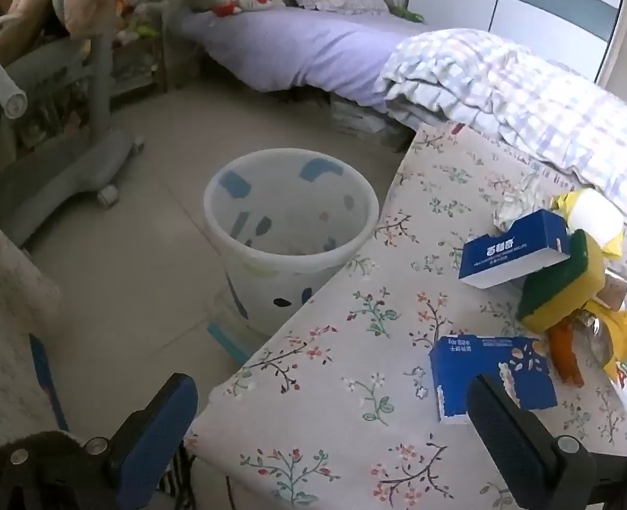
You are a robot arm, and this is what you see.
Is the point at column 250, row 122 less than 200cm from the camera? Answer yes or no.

yes

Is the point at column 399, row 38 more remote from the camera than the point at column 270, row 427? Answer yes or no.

yes

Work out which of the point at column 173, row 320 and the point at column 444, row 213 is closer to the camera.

the point at column 444, row 213

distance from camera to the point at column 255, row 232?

46.8cm

